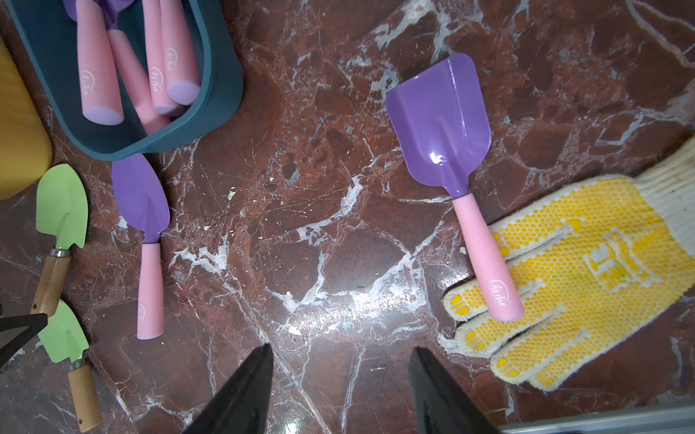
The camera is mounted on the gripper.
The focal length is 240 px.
**Along the gripper's pointing direction, how far is the fingertip plane from the yellow glove at pixel (597, 249)?**
103 mm.

**Operator check: the purple shovel at pixel (138, 192) left or right of TCP?**
Left.

**Q: lateral offset of the yellow glove at pixel (597, 249) from the end effector's fingertips.**
205 mm right.

**Suppose you drive the end effector forward by 330 mm. Would you still come up short of the purple shovel at pixel (138, 192)?**
Nope.

